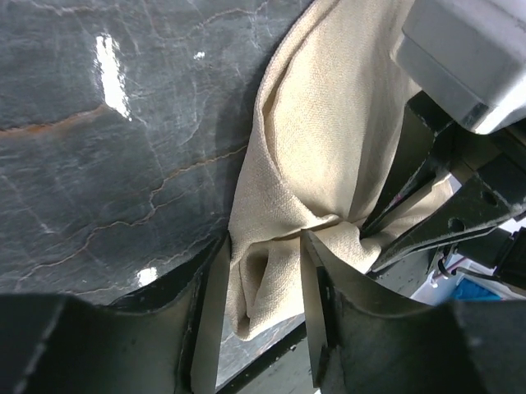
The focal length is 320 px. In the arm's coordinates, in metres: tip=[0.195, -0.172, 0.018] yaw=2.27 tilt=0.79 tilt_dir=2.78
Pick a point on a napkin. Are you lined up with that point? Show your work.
Napkin: pixel (320, 139)
Where the gripper would land, going straight down: (264, 238)
Error right in the image ≈ 0.049 m
Error up in the image ≈ 0.033 m
Image right, in the arm's axes = (cos(yaw), sin(yaw)) = (cos(2.27), sin(2.27)) = (-0.644, 0.765)
Image up, in the arm's axes = (-sin(yaw), cos(yaw)) = (-0.765, -0.644)
Move = error right * image right + error up * image up = 0.049 * (-0.644, 0.765) + 0.033 * (-0.765, -0.644) = (-0.057, 0.016) m
Target = tip + move = (0.195, -0.172) + (-0.057, 0.016) = (0.138, -0.156) m
Length of the move = sqrt((-0.057)^2 + 0.016^2) = 0.059 m
Lined up (within 0.02 m)? 0.059 >= 0.02, so no
